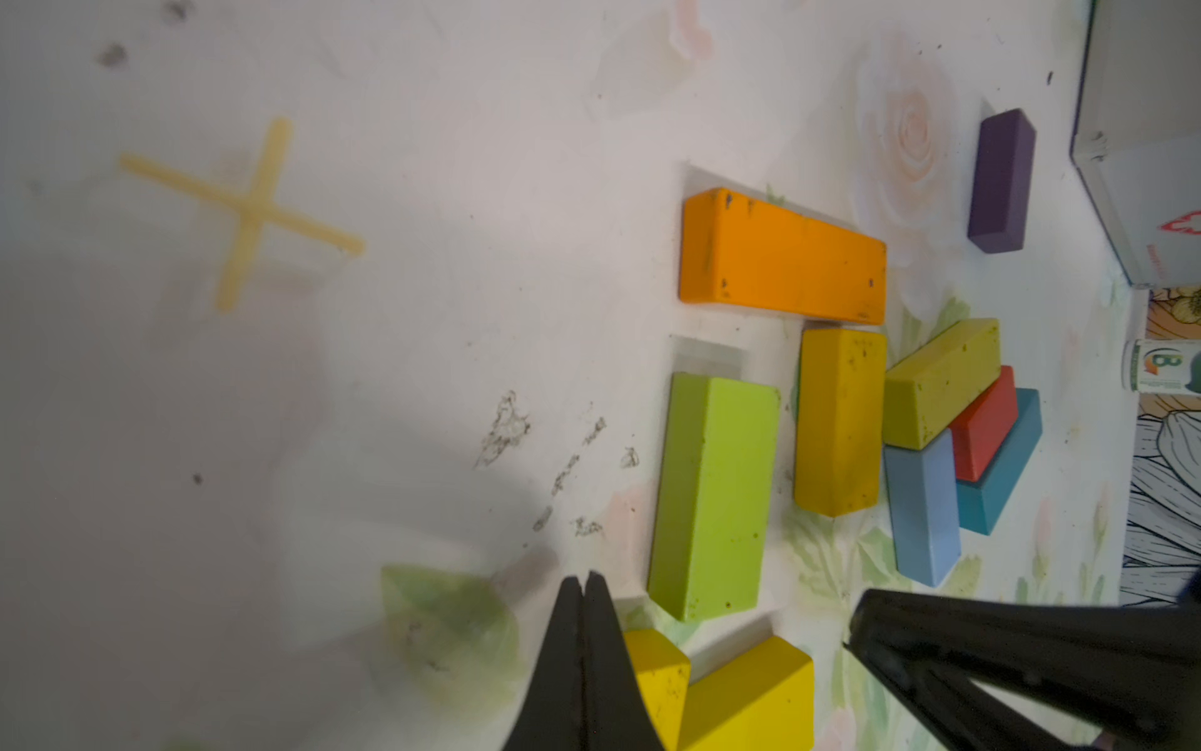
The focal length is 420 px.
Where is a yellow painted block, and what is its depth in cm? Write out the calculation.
Position in the image: (844, 358)
Endpoints: (835, 516), (844, 329)
Size in pixels = √((844 - 835)² + (516 - 329)²) = 187 px
Physical size ≈ 5.8 cm
Distance = focal length · physical size / size in pixels = 420 · 5.8 / 187 = 13.0 cm
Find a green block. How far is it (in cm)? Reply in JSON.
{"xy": [723, 415], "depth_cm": 11.1}
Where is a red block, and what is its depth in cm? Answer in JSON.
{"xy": [982, 426], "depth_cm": 20.2}
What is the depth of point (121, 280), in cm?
6.4
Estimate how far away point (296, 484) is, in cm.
7.6
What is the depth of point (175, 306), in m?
0.067
